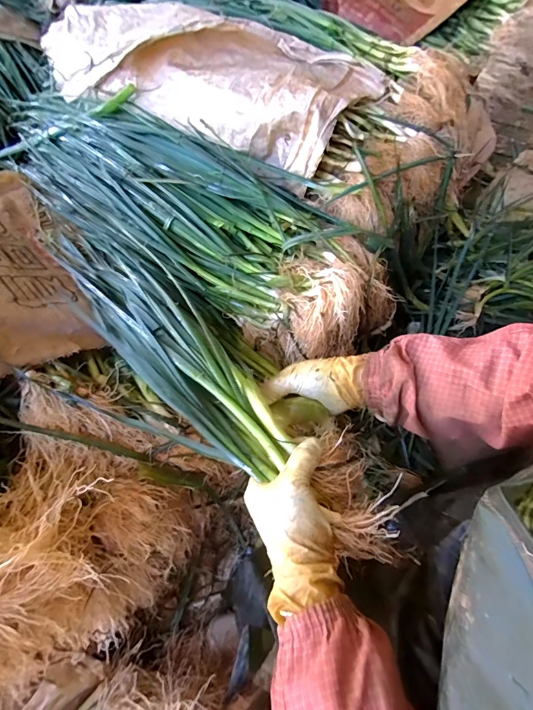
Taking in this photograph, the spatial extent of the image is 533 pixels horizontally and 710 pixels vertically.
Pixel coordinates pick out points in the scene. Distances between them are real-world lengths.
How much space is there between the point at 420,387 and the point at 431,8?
1.52m

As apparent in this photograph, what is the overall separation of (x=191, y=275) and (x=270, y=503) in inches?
14.30

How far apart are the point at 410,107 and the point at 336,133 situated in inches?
4.95

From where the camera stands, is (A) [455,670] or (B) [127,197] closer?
(A) [455,670]

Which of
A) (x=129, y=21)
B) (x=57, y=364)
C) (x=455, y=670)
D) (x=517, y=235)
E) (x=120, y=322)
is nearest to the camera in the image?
(x=455, y=670)

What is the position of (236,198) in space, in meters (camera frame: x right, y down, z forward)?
(-0.046, -0.239, 0.557)

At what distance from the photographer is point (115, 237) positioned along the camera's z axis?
1.962 ft

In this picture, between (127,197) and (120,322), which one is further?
(127,197)

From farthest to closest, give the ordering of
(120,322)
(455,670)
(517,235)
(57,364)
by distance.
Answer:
(517,235), (120,322), (57,364), (455,670)

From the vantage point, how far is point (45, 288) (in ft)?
1.74

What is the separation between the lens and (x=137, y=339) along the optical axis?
0.47 m

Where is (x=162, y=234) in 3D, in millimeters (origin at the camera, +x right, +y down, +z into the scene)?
(-165, -191, 579)

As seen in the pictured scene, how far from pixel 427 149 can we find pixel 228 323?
40.3 cm

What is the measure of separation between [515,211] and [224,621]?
1144 mm

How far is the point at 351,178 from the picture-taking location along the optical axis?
22.26 inches

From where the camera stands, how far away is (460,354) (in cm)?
35.1

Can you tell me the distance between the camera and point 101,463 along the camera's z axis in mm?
415

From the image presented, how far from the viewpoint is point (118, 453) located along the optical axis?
0.43m

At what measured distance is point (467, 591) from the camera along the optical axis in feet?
0.56

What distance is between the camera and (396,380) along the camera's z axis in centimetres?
35.8

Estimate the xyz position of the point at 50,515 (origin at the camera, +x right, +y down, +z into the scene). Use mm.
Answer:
(-191, 142, 324)

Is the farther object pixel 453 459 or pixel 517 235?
pixel 517 235

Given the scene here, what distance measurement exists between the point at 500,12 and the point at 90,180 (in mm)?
1480
